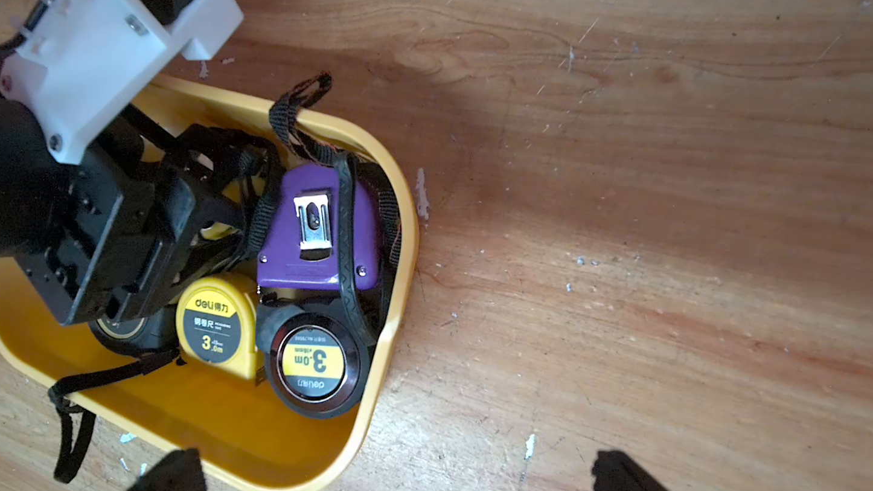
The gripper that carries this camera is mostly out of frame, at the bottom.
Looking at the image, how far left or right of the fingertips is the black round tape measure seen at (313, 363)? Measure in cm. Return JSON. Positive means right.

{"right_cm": -4.5}

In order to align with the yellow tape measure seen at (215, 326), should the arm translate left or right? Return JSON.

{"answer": "left"}

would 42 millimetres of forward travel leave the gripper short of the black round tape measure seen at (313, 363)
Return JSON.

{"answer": true}

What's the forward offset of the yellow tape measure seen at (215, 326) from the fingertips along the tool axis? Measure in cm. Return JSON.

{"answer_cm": 12.0}

